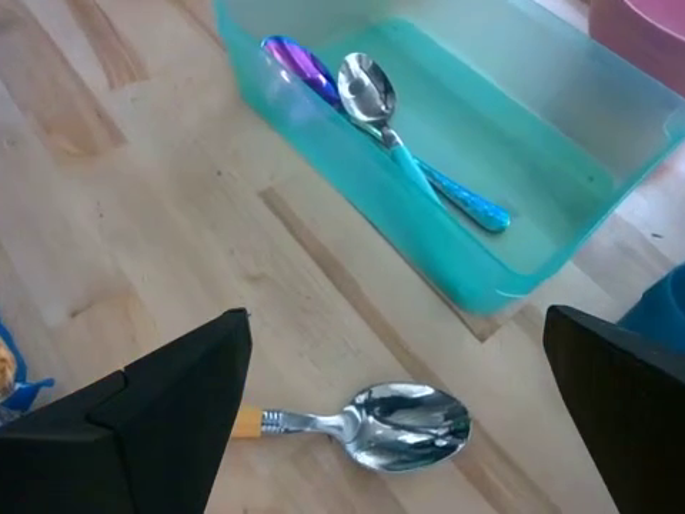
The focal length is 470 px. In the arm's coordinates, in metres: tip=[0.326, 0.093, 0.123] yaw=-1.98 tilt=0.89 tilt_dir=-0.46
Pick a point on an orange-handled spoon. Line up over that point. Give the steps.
Orange-handled spoon: at (390, 419)
Going straight down, the gripper lands at: (373, 427)
Error right in the picture ≈ 0.007 m
Error up in the picture ≈ 0.004 m
Picture right, in the arm's axes = (cos(yaw), sin(yaw)) = (cos(-1.98), sin(-1.98)) = (-0.398, -0.917)
Picture up, in the arm's axes = (-sin(yaw), cos(yaw)) = (0.917, -0.398)
Move = error right × picture right + error up × picture up = 0.007 × (-0.398, -0.917) + 0.004 × (0.917, -0.398) = (0.001, -0.008) m
Target = tip + move = (0.326, 0.093) + (0.001, -0.008) = (0.327, 0.085) m
Length of the move = √(0.001² + (-0.008)²) = 0.008 m
Lined up before moving (within 0.02 m)? 0.008 < 0.02, so yes
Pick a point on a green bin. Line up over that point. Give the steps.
Green bin: at (484, 286)
Going straight down, the gripper lands at: (373, 427)
Error right in the picture ≈ 0.053 m
Error up in the picture ≈ 0.063 m
Picture right, in the arm's axes = (cos(yaw), sin(yaw)) = (cos(-1.98), sin(-1.98)) = (-0.398, -0.917)
Picture up, in the arm's axes = (-sin(yaw), cos(yaw)) = (0.917, -0.398)
Move = error right × picture right + error up × picture up = 0.053 × (-0.398, -0.917) + 0.063 × (0.917, -0.398) = (0.037, -0.074) m
Target = tip + move = (0.326, 0.093) + (0.037, -0.074) = (0.363, 0.019) m
Length of the move = √(0.037² + (-0.074)²) = 0.083 m
Lined up before moving (within 0.02 m)? 0.083 ≥ 0.02, so no
